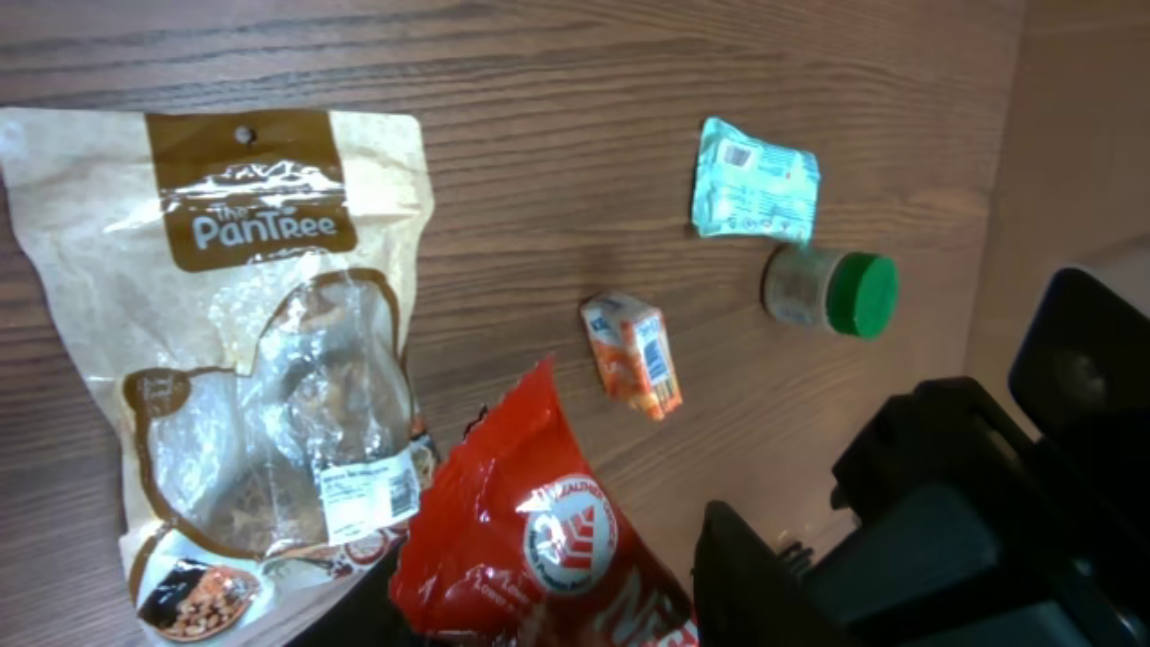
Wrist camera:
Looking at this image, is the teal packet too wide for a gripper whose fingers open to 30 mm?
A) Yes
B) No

A)

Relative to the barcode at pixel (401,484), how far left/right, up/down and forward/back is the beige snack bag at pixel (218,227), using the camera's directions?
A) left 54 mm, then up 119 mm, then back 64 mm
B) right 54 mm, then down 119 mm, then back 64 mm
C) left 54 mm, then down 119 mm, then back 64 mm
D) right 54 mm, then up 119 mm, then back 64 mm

A)

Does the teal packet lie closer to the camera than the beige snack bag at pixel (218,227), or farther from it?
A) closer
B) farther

B)

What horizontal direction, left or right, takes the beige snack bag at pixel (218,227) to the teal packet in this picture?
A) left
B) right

B)

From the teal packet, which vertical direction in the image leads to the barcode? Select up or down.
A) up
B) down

B)

